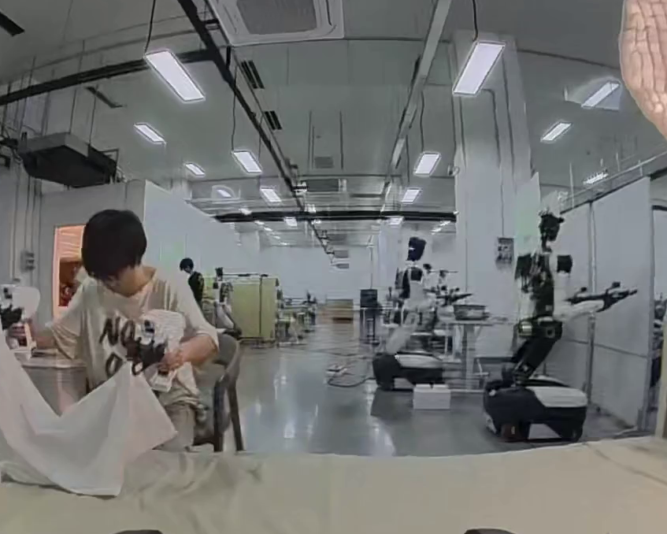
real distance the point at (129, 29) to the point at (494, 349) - 6.50 meters
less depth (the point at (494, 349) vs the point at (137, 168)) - The point at (494, 349)
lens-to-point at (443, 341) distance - 4.86 meters
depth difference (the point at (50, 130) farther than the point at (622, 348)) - 3.60 meters
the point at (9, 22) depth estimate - 4.89 meters
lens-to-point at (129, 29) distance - 5.50 meters
